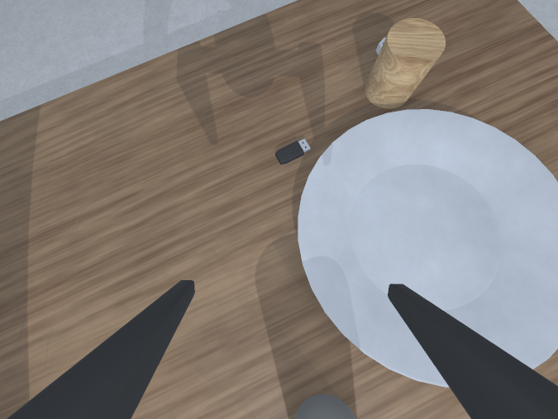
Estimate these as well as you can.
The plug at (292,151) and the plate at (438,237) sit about 0.174 metres from each other.
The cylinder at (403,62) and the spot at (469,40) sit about 0.163 metres from each other.
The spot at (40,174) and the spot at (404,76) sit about 0.415 metres from each other.
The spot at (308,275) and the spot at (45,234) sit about 0.290 metres from each other.
